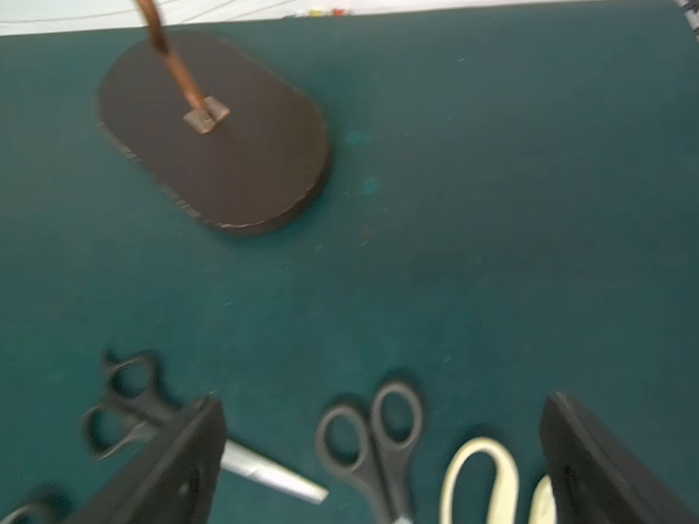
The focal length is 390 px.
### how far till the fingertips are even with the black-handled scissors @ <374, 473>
2.8 inches

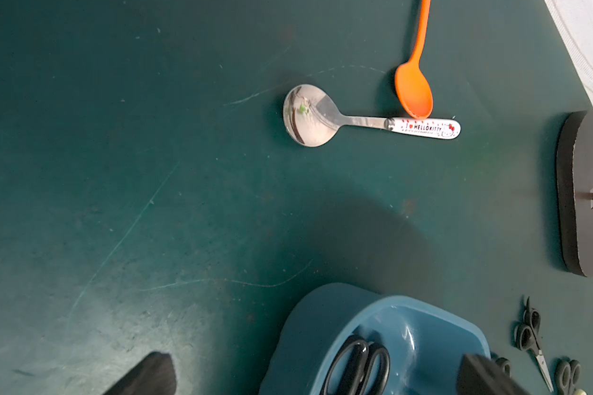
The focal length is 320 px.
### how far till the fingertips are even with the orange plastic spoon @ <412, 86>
7.7 inches

